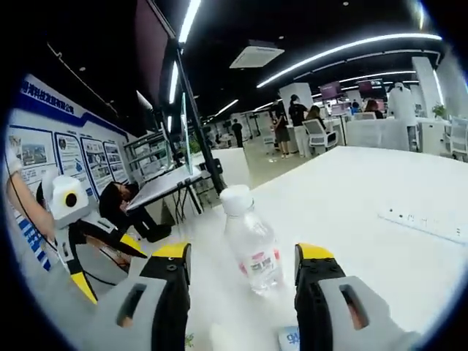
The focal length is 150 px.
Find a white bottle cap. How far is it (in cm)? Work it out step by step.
Location: (236, 197)
Endpoints: (232, 185), (241, 214)
Span in pixels = √((241 − 232)² + (214 − 185)²) = 30 px
True span ≈ 3.1 cm
Distance from the camera = focal length × true span ÷ span in pixels = 150 × 3.1 ÷ 30 = 15.5 cm
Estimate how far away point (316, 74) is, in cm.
393.3
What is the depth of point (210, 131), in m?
4.82
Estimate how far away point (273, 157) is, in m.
4.27
